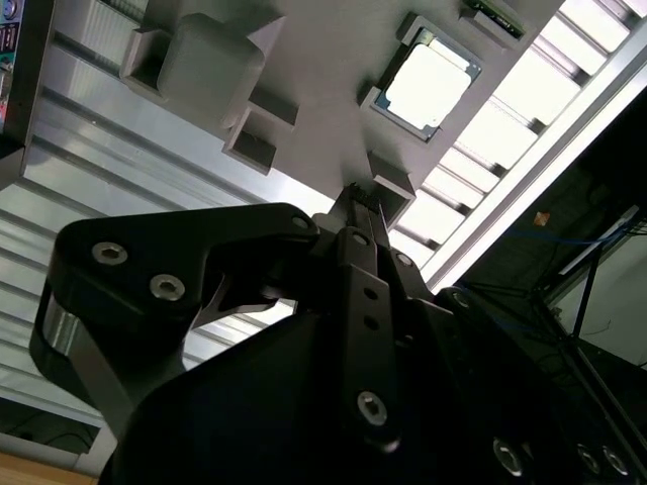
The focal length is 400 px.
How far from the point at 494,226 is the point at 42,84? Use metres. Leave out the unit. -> 0.345
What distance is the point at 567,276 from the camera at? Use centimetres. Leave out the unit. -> 115.5
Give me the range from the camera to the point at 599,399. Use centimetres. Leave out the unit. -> 97.3
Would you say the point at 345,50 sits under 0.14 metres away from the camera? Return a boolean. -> False
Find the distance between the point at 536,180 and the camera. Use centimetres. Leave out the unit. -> 30.5
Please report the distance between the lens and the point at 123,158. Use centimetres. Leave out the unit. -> 29.7
